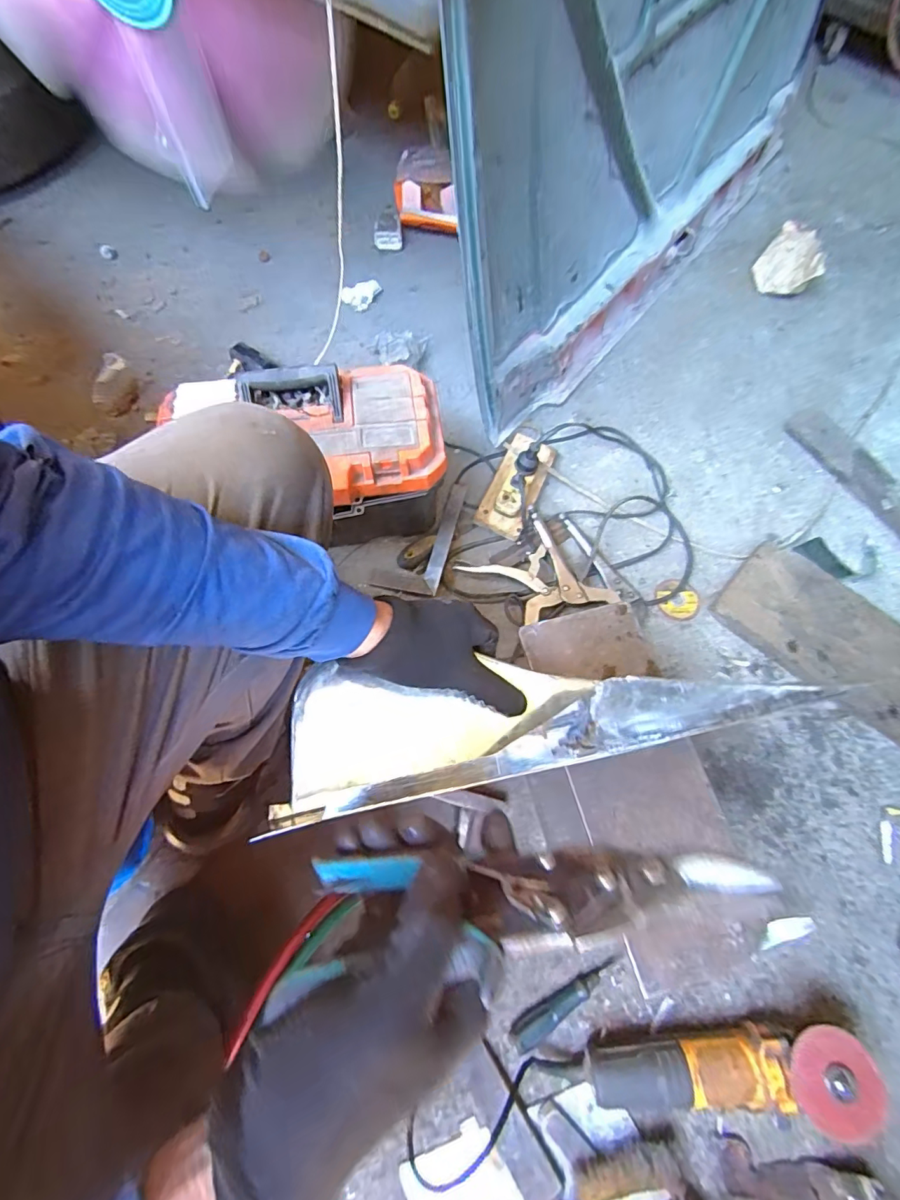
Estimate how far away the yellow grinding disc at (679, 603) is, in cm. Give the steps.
Edges: (654, 598), (699, 598)
Physical span parallel to the image plane ≈ 7.3 cm
Span in pixels = 699 - 654 = 45 px
Focal length ≈ 500 px
Distance from the camera = focal length * physical span / span in pixels = 500 * 7.3 / 45 = 81.1 cm
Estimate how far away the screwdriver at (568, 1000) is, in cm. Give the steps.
Edges: (613, 956), (517, 1052)
Physical span parallel to the image plane ≈ 15.8 cm
Span in pixels = sqrt((613 - 517)^2 + (1052 - 956)^2) = 136 px
Distance from the camera = focal length * physical span / span in pixels = 500 * 15.8 / 136 = 58.1 cm
